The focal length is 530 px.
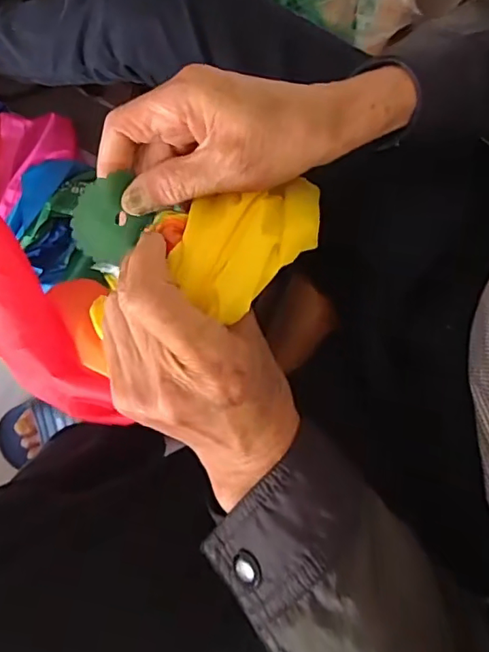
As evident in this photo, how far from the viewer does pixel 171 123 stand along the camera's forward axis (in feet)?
0.85

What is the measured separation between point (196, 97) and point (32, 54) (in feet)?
1.69

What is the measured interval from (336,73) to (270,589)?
42.0 centimetres

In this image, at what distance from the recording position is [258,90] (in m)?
0.26

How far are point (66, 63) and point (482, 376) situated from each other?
0.56 meters

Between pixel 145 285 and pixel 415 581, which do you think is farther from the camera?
pixel 415 581

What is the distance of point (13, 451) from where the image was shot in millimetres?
808

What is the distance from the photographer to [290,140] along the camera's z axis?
268 mm

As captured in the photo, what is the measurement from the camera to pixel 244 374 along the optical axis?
10.04 inches

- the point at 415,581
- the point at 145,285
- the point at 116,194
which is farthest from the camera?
the point at 415,581

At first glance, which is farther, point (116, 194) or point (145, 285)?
point (116, 194)

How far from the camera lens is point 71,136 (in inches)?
30.84

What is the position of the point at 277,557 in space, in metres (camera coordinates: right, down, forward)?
(0.013, 0.105, 0.309)

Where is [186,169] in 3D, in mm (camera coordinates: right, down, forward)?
(-31, -84, 271)

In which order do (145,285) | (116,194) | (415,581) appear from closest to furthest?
1. (145,285)
2. (116,194)
3. (415,581)

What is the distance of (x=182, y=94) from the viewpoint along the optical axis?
0.25 metres

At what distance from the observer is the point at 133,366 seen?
10.55 inches

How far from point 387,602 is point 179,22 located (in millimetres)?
471

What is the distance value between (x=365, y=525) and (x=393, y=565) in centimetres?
1.9

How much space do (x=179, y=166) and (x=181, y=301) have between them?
3.13 inches

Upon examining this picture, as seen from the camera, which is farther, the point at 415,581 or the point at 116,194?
the point at 415,581

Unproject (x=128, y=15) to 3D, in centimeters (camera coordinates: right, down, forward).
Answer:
(-12.1, -32.6, 48.9)

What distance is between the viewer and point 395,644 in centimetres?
30.0
